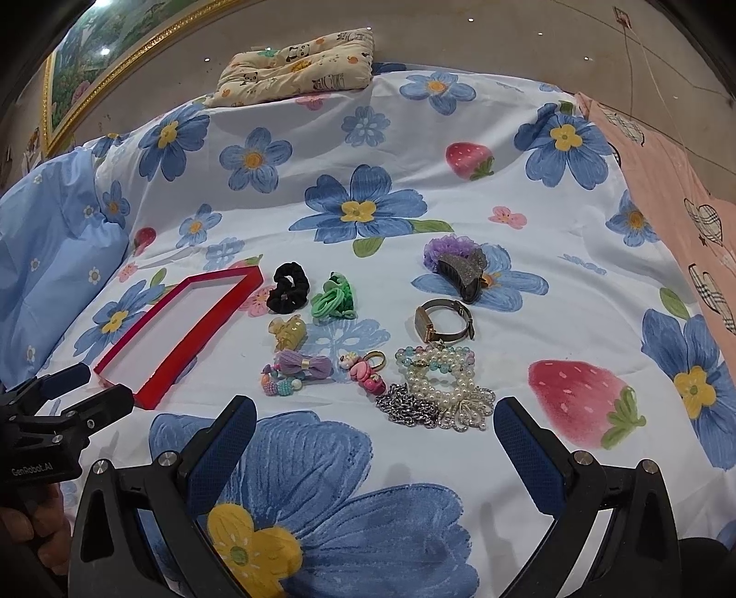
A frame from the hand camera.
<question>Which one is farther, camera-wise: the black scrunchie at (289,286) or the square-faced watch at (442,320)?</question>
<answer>black scrunchie</answer>
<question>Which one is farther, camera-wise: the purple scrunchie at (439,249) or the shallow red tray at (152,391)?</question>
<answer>purple scrunchie</answer>
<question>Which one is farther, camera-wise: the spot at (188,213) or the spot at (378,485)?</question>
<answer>spot at (188,213)</answer>
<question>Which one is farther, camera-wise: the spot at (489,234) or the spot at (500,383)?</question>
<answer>spot at (489,234)</answer>
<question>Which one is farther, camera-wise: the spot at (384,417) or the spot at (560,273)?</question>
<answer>spot at (560,273)</answer>
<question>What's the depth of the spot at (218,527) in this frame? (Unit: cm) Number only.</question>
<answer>13.0</answer>
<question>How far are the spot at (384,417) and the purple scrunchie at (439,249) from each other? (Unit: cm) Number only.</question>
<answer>26.3</answer>
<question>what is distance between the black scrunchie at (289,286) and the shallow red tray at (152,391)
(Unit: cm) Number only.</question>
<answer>23.3</answer>
